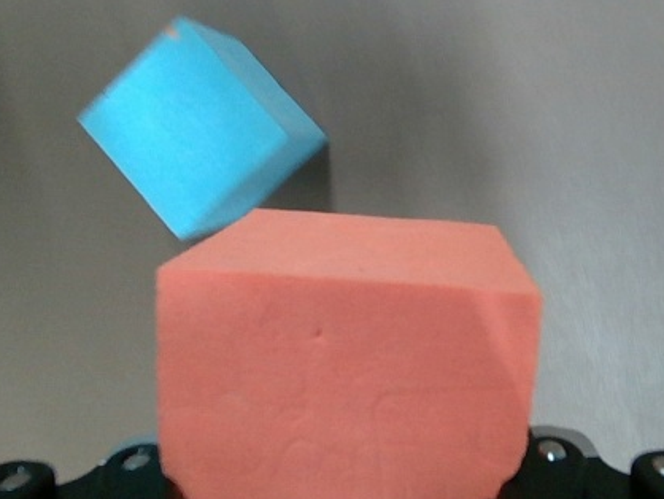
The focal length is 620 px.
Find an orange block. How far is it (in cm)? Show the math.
Position in the image: (347, 356)
Edge pixels: (158, 376), (534, 376)
Span in pixels = 534 - 158 = 376 px
Physical span ≈ 6.6 cm
Distance from the camera = focal length * physical span / span in pixels = 620 * 6.6 / 376 = 10.9 cm
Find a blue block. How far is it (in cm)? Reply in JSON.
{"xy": [196, 121], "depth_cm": 22.8}
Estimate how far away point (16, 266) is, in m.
0.301
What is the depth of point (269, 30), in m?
0.284
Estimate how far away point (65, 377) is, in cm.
29.9
